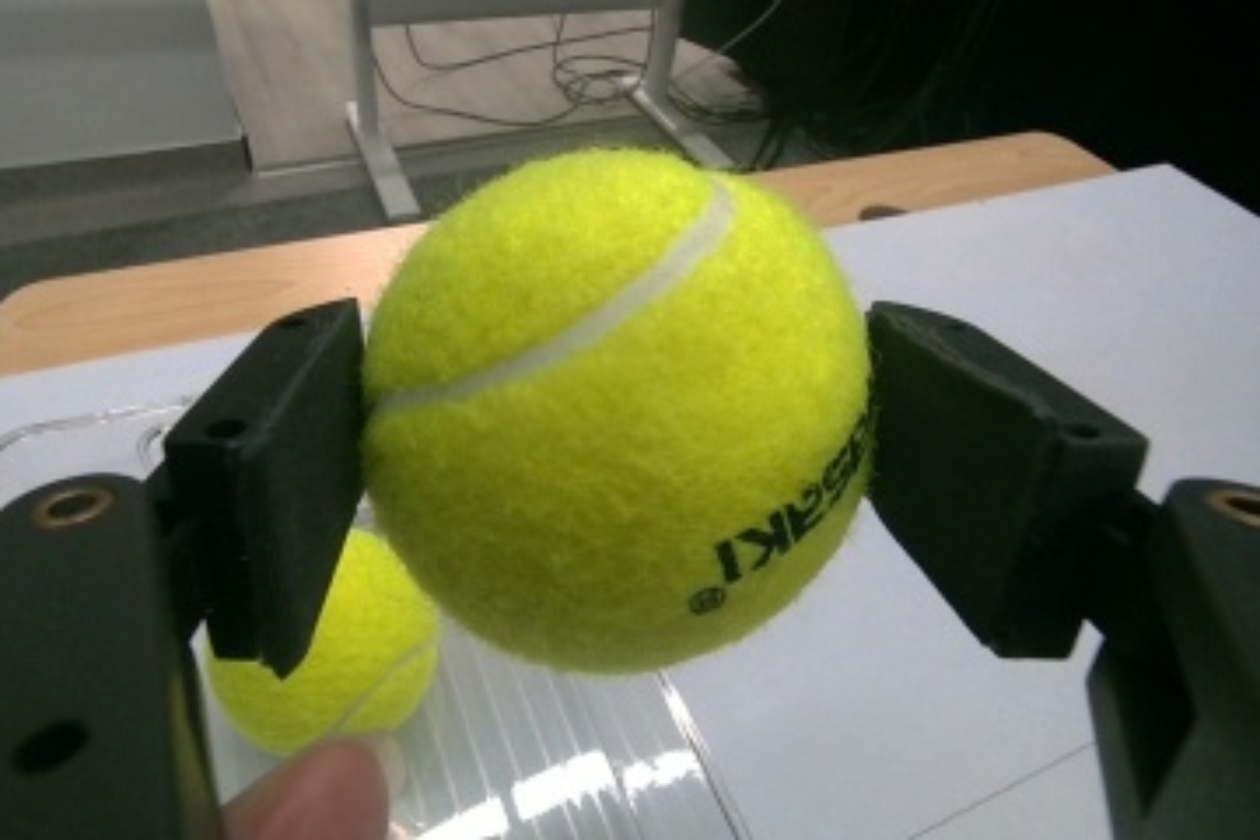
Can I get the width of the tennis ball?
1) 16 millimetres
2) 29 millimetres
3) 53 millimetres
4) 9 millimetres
3
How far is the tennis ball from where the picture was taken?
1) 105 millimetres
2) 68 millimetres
2
